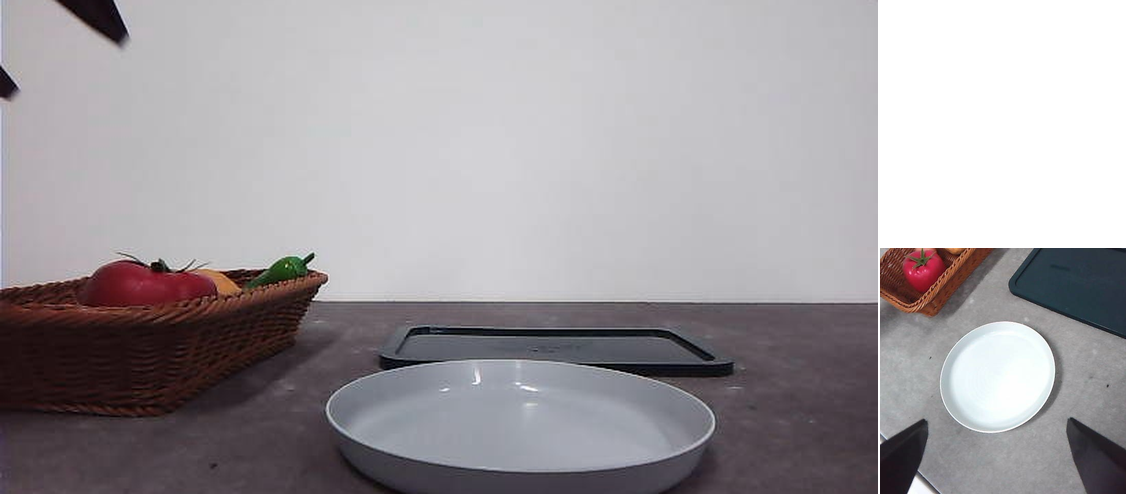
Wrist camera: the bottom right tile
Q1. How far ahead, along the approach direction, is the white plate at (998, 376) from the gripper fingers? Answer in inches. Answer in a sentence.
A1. The remaining forward travel before the fingers are even with the white plate at (998, 376) is 9.4 inches.

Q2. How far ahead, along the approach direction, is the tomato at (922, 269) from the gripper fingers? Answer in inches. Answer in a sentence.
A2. The remaining forward travel before the fingers are even with the tomato at (922, 269) is 15.1 inches.

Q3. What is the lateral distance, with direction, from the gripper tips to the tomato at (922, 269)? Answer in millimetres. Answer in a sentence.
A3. The left/right displacement of the tomato at (922, 269) relative to the tool tip is 144 millimetres to the left.

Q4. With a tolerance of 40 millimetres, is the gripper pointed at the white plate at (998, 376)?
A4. Nope

